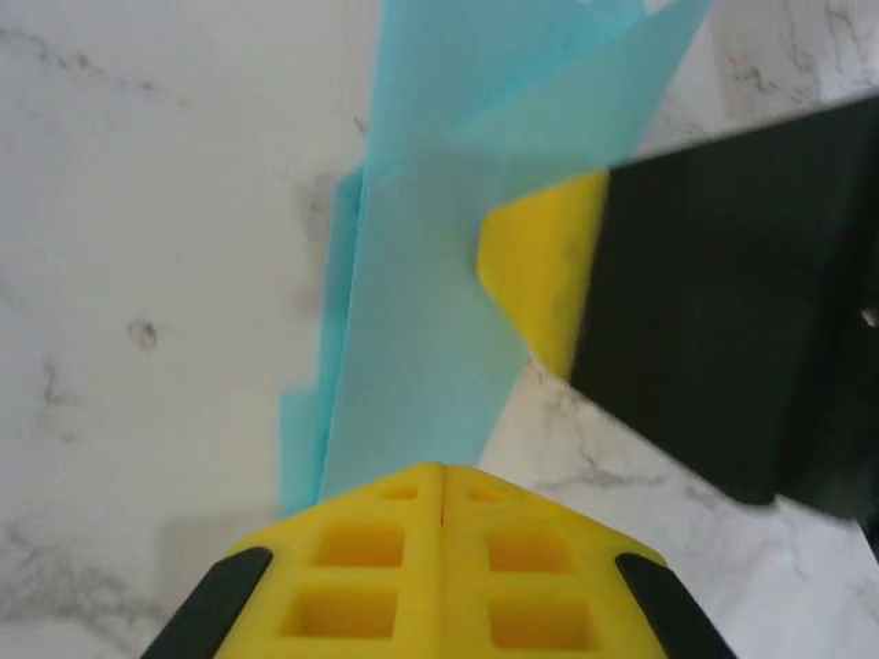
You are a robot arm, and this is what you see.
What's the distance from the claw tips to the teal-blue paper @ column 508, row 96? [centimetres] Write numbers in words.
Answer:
nine centimetres
